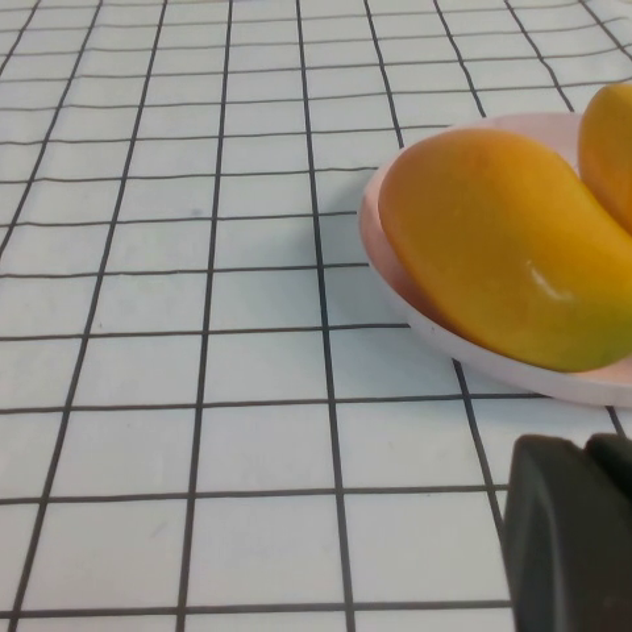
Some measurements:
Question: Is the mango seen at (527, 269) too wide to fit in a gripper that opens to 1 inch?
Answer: yes

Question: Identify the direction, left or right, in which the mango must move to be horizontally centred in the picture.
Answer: left

